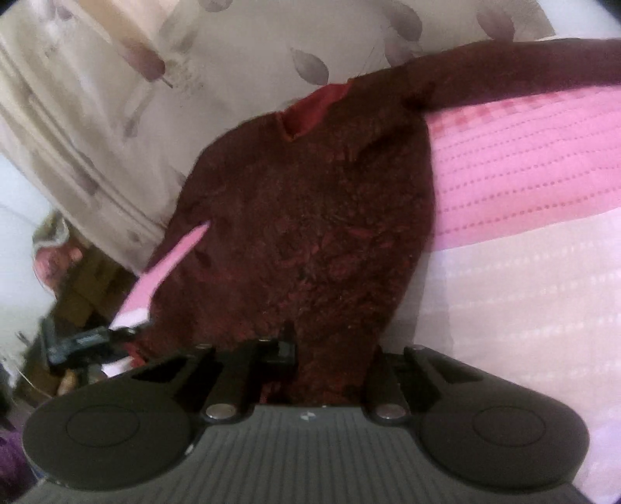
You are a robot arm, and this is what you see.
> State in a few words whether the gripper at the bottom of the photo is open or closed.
Partly open, with fabric between its jaws
> Is distance camera to the pink quilted cover at <524, 163> smaller than 9 cm?
No
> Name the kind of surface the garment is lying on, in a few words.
A cloth-covered bed
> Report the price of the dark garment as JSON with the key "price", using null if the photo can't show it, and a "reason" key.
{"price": null, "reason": "The price can't be told from the photo."}
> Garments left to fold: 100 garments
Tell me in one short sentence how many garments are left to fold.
There are 100 garments left to fold.
